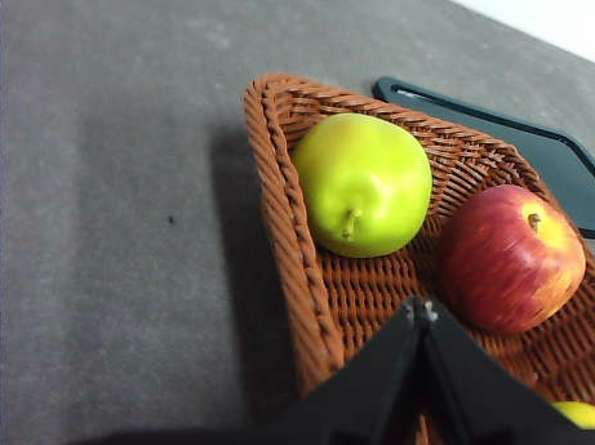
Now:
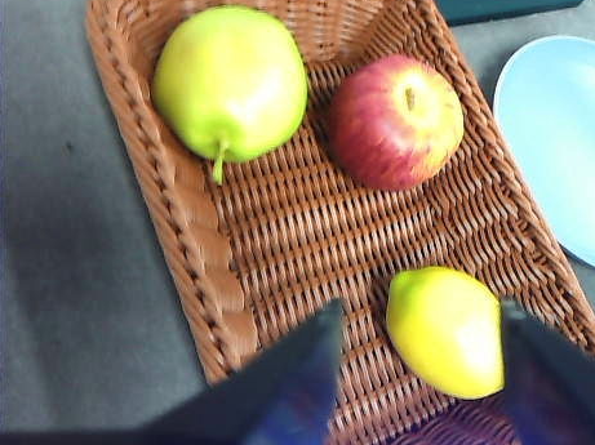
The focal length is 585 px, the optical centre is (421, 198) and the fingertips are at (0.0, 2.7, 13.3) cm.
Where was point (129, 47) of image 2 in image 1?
[276, 124]
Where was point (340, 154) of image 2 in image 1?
[451, 274]
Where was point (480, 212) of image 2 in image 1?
out of view
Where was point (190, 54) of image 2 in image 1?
[338, 131]
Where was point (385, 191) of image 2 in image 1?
[485, 334]
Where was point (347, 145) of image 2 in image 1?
[468, 255]
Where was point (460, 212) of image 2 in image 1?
[573, 375]
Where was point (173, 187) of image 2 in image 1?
[306, 226]
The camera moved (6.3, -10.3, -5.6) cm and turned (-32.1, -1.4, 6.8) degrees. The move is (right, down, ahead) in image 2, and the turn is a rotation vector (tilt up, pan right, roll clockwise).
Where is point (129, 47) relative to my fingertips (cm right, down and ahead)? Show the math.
Same point in image 1: (276, 124)
Lens distortion: small
With the camera's turn undone = (276, 124) rotated by (32.1, 1.4, -6.8) degrees = (222, -253)
Parallax in y = -253 − 47 = -300 px
Pixels from centre = -253 − 198 = -451 px
Depth = (focal length × move down − pixels from centre × move ahead) / parallax = (585 × (-10.3) − (-451) × (-5.6)) / (-300) = (-6025.5 − 2525.6) / (-300) = -8551.1 / (-300) = 28.5 cm
Right of the camera = (x − centre x) × depth / focal length = (129 − 421) × 28.5 / 585 = -14.2 cm
Down from the camera = (y − centre y) × depth / focal length = (47 − 198) × 28.5 / 585 = -7.4 cm
Offset = (right, down, depth) − fingertips = (-14.2, -7.4, 28.5) − (0.0, 2.7, 13.3) = (-14.2, -10.1, 15.2) cm
Is that point where the fingertips would close? no
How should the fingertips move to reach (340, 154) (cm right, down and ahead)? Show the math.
Same point in image 1: (451, 274)
Lens distortion: small
With the camera's turn undone = (451, 274) rotated by (32.1, 1.4, -6.8) degrees = (458, -76)
Parallax in y = -76 − 154 = -230 px
Pixels from centre = -76 − 198 = -274 px
Depth = (focal length × move down − pixels from centre × move ahead) / parallax = (585 × (-10.3) − (-274) × (-5.6)) / (-230) = (-6025.5 − 1534.4) / (-230) = -7559.9 / (-230) = 32.9 cm
Right of the camera = (x − centre x) × depth / focal length = (340 − 421) × 32.9 / 585 = -4.6 cm
Down from the camera = (y − centre y) × depth / focal length = (154 − 198) × 32.9 / 585 = -2.5 cm
Offset = (right, down, depth) − fingertips = (-4.6, -2.5, 32.9) − (0.0, 2.7, 13.3) = (-4.6, -5.2, 19.6) cm
Is that point where the fingertips would close? no
